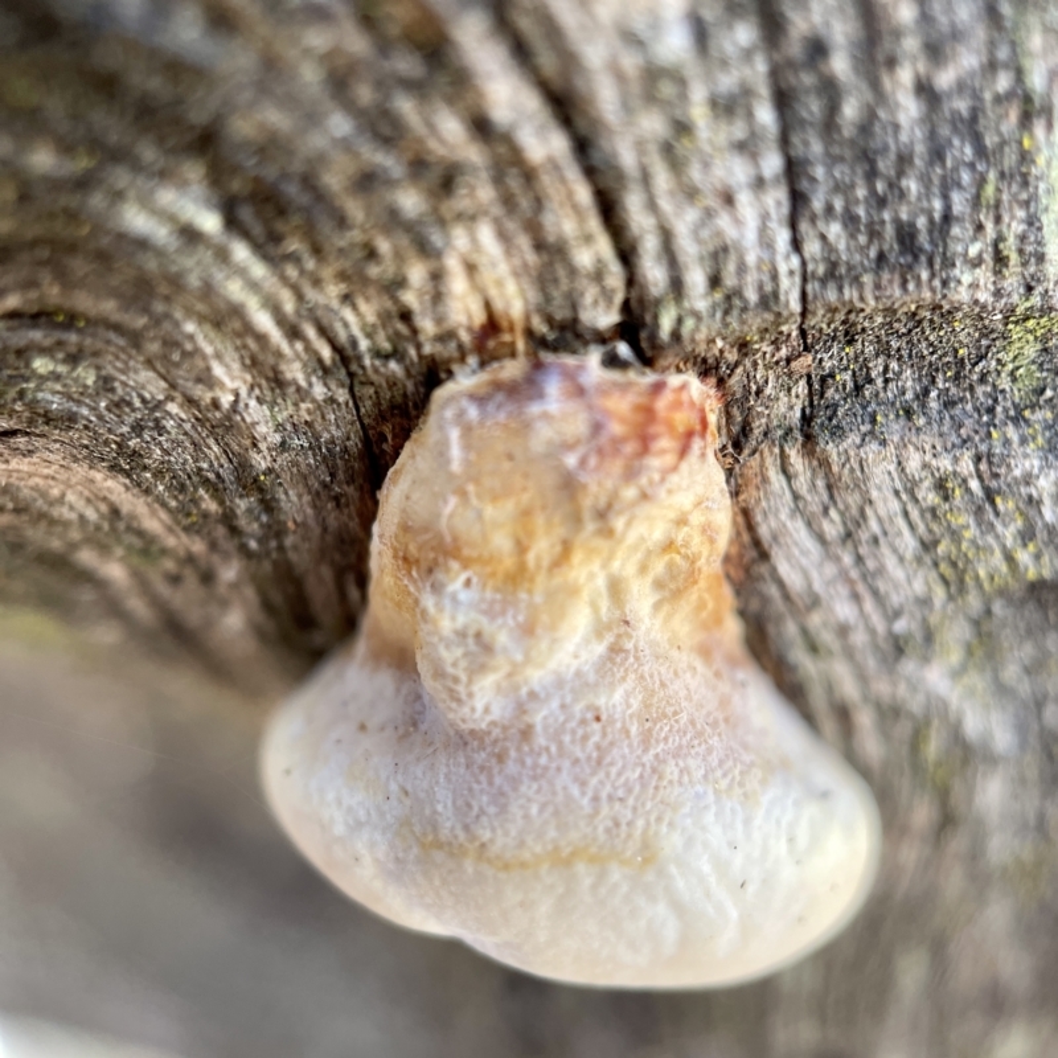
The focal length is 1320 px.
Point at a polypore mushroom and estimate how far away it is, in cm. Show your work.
Location: (570, 701)
Edge pixels: (454, 384), (671, 981)
Size in pixels = √((671 − 454)² + (981 − 384)²) = 635 px
Real size ≈ 3.0 cm
Distance from the camera = focal length × real size ÷ size in pixels = 1320 × 3.0 ÷ 635 = 6.2 cm
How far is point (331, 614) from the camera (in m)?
0.076
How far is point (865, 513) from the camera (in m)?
0.067
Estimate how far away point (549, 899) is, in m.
0.062
